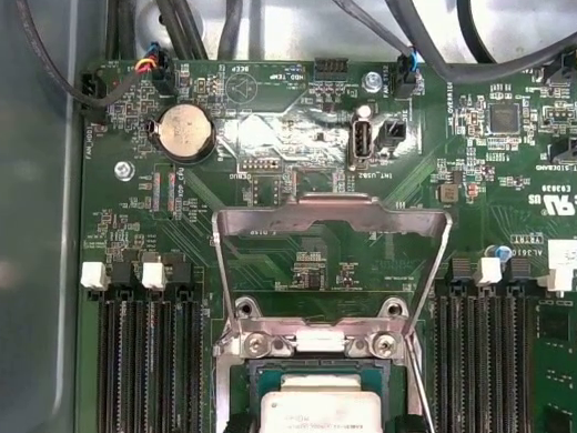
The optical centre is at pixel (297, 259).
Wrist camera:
(1) What would the coordinates of the coin battery be in the camera's reference frame (x right, y down, z forward), in cm?
Solution: (-4.1, -4.7, 16.2)
